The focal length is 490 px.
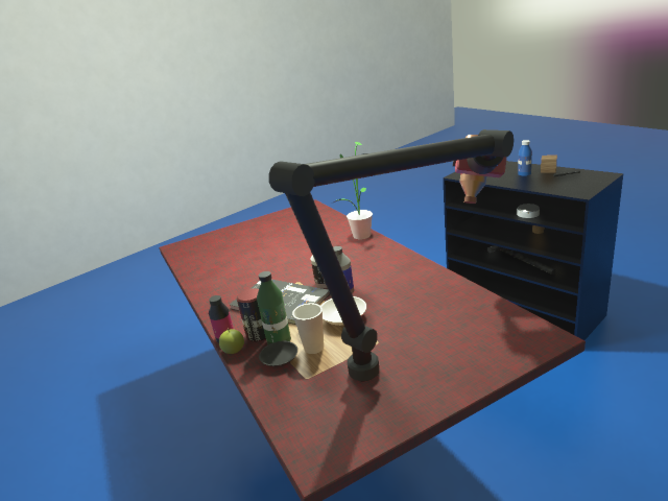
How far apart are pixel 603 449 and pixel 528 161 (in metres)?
1.109

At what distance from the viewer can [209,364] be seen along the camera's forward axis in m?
2.282

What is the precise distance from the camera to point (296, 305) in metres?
1.354

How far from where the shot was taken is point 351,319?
98.8 cm

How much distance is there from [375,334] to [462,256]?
4.610 ft

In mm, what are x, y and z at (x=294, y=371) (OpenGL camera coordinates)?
(-89, -274, -1121)

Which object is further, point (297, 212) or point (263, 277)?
point (263, 277)

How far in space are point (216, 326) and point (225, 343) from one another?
0.241ft

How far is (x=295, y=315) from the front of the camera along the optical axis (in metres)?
1.160

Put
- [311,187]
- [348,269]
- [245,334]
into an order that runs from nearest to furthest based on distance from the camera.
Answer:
1. [311,187]
2. [245,334]
3. [348,269]

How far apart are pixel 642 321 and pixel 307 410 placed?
1801 mm

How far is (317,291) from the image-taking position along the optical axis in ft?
4.613

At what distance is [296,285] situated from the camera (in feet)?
4.778

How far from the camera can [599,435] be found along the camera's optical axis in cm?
163.7

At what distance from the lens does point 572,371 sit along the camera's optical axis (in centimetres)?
192.7

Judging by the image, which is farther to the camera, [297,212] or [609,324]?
[609,324]

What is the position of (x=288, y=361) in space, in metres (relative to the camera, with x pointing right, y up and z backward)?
(-0.104, -0.254, -1.123)
